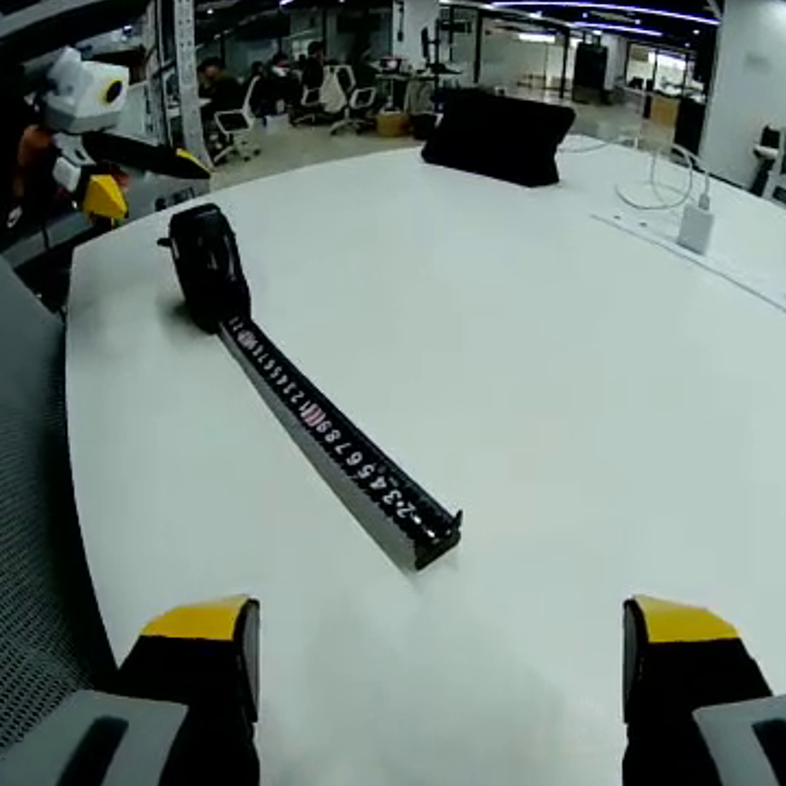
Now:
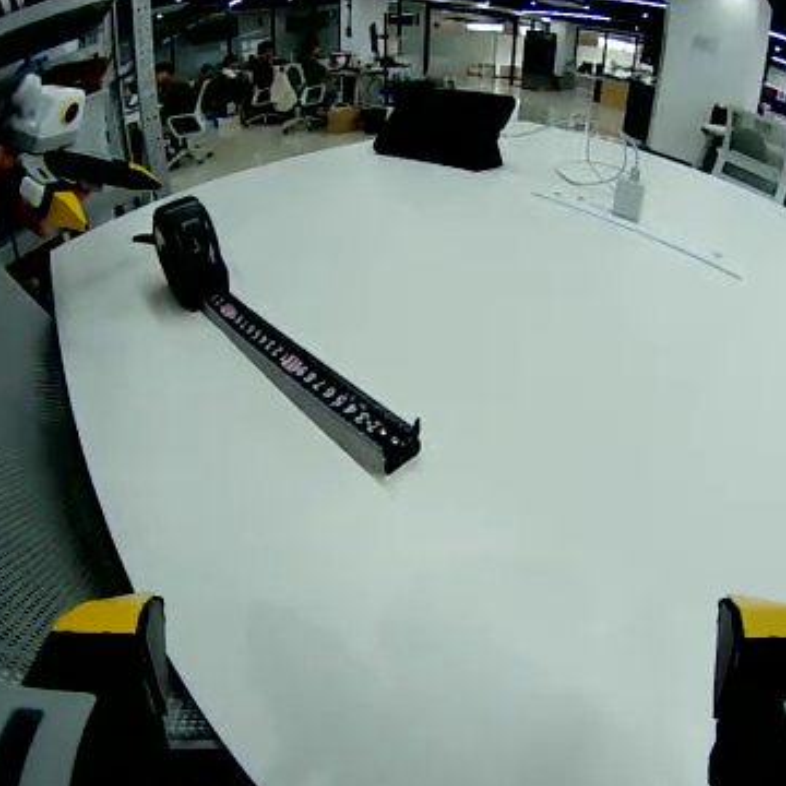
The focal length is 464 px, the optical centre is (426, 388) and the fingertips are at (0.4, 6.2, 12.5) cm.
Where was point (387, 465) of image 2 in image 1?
[419, 560]
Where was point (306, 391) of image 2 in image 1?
[327, 454]
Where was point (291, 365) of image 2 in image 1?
[312, 417]
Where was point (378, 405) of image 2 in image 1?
[412, 482]
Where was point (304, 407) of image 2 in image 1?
[324, 472]
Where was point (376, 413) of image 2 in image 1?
[409, 493]
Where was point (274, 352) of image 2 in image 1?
[293, 398]
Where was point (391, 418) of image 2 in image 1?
[428, 502]
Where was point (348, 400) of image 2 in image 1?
[376, 472]
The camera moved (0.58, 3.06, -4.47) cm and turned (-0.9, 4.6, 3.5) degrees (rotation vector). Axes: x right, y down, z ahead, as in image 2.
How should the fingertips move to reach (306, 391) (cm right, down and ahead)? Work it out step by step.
Same point in image 1: (327, 454)
Lens distortion: small
Without the rotation = (327, 454) rotated by (0.9, -4.6, -3.5) degrees = (292, 455)
Shift in y = 455 − 391 = 64 px
Pixels from centre = 455 − 388 = 67 px
Depth = (focal length × move down − pixels from centre × move ahead) ÷ shift = (464 × 3.06 − 67 × (-4.47)) ÷ 64 = (1419.84 − (-299.49)) ÷ 64 = 1719.33 ÷ 64 = 26.9 cm
Right of the camera = (x − centre x) × depth ÷ focal length = (306 − 426) × 26.9 ÷ 464 = -7.0 cm
Down from the camera = (y − centre y) × depth ÷ focal length = (391 − 388) × 26.9 ÷ 464 = 0.2 cm
Offset = (right, down, depth) − fingertips = (-7.0, 0.2, 26.9) − (0.4, 6.2, 12.5) = (-7.4, -6.0, 14.4) cm
Between the fingers? no
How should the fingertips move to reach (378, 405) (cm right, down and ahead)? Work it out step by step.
Same point in image 1: (412, 482)
Lens distortion: small
Without the rotation = (412, 482) rotated by (0.9, -4.6, -3.5) degrees = (380, 477)
Shift in y = 477 − 405 = 72 px
Pixels from centre = 477 − 388 = 89 px
Depth = (focal length × move down − pixels from centre × move ahead) ÷ shift = (464 × 3.06 − 89 × (-4.47)) ÷ 72 = (1419.84 − (-397.83)) ÷ 72 = 1817.67 ÷ 72 = 25.2 cm
Right of the camera = (x − centre x) × depth ÷ focal length = (378 − 426) × 25.2 ÷ 464 = -2.6 cm
Down from the camera = (y − centre y) × depth ÷ focal length = (405 − 388) × 25.2 ÷ 464 = 0.9 cm
Offset = (right, down, depth) − fingertips = (-2.6, 0.9, 25.2) − (0.4, 6.2, 12.5) = (-3.0, -5.3, 12.7) cm
Between the fingers? no
